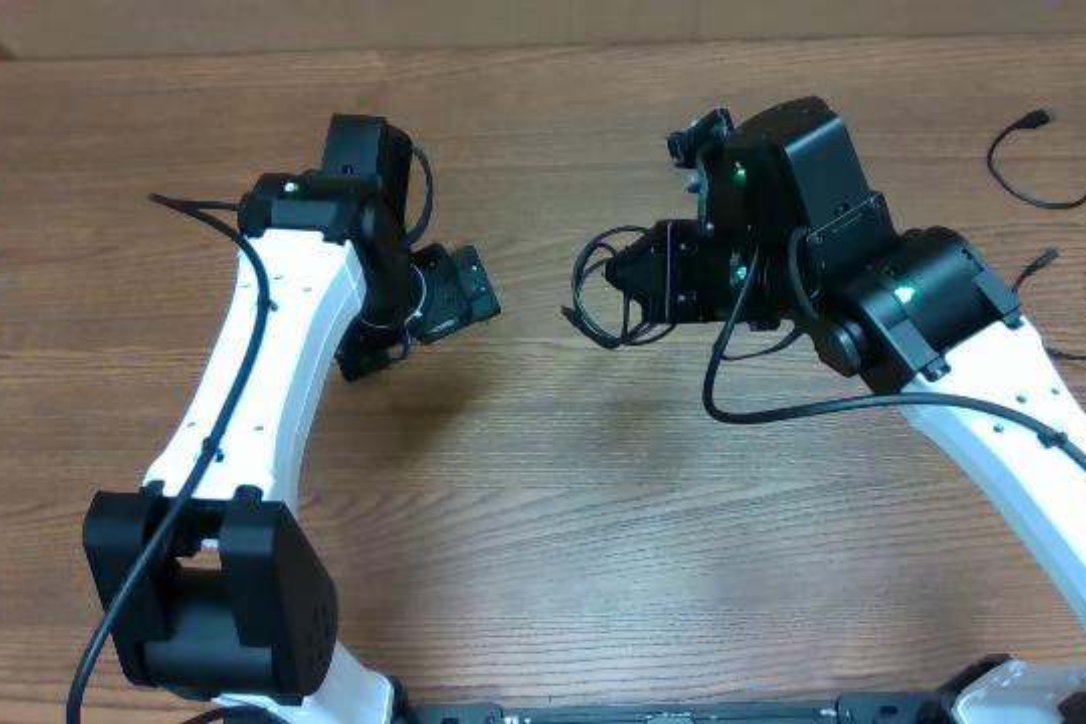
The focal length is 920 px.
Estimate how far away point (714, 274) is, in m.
0.570
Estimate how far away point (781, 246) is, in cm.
53.9
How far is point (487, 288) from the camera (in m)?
0.745
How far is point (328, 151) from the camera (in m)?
0.629
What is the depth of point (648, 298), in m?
0.588
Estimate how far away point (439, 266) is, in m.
0.733
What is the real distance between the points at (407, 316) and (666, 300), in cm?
23.0
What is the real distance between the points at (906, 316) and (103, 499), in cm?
39.1
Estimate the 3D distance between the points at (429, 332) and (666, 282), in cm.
23.9
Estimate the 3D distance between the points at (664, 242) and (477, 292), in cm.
22.8
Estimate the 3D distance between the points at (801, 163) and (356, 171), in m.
0.314
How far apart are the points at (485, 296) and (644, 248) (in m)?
0.172
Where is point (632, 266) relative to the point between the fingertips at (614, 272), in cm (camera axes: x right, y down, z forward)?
1.3, -0.3, -1.6
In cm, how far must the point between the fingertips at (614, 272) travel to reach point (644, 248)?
5.2
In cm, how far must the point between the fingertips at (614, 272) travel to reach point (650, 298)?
9.4
